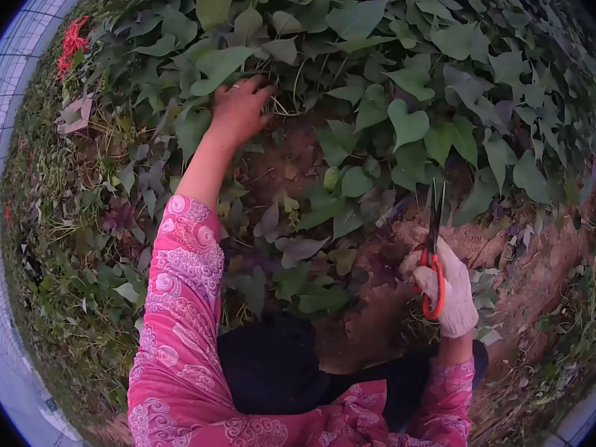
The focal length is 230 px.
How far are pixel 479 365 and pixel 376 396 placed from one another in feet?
0.797

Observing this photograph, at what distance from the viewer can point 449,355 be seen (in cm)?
23.7

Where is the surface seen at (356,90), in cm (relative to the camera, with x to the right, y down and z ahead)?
(9.0, -21.0, 30.9)

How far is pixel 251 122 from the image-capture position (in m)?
0.312

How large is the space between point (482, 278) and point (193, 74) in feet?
2.627

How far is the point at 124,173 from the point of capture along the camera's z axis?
44.2 cm

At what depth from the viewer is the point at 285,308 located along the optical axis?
407 mm

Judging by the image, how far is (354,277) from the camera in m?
0.461

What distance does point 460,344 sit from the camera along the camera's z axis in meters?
0.227

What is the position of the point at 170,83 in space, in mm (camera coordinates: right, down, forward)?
(-229, -249, 304)

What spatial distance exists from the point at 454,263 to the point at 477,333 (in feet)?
1.266

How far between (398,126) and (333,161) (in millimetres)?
146

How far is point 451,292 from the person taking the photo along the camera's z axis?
0.214 metres

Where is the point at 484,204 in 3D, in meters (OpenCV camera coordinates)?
(0.364, -0.036, 0.338)

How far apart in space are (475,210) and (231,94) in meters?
0.488

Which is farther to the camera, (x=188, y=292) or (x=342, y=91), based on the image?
(x=342, y=91)

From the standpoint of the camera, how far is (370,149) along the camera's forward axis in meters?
0.364

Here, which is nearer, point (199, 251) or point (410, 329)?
point (199, 251)

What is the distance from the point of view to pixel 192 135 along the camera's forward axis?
293 mm

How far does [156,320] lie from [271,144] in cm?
39.4
